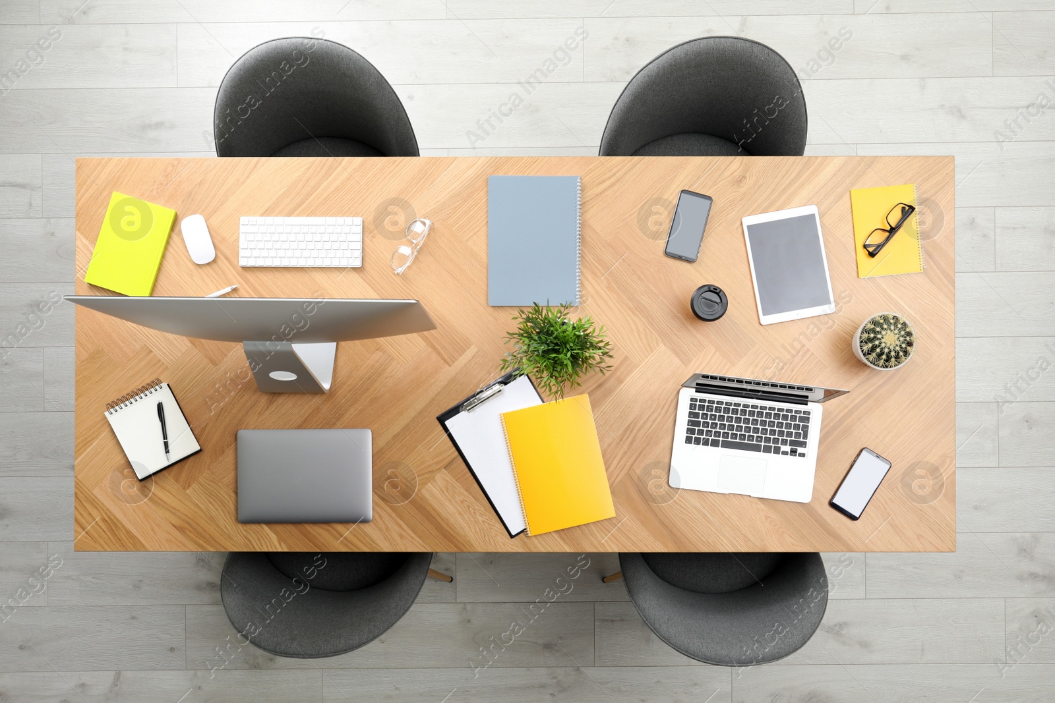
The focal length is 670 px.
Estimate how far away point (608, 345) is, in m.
1.50
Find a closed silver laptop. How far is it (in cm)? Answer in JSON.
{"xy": [305, 476], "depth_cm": 149.9}
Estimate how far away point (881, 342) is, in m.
1.45
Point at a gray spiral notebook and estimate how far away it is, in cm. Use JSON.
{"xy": [533, 239], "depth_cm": 151.9}
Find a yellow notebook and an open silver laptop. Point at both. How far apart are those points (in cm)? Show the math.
Yellow notebook: at (558, 465), depth ≈ 149.2 cm
Open silver laptop: at (748, 437), depth ≈ 150.1 cm
Offset across the image ≈ 43.1 cm
Depth offset = 150.1 - 149.2 = 0.9 cm
Straight-line distance = √(offset across the image² + depth offset²) = √(43.1² + 0.9²) = 43.1 cm
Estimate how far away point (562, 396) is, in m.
1.49
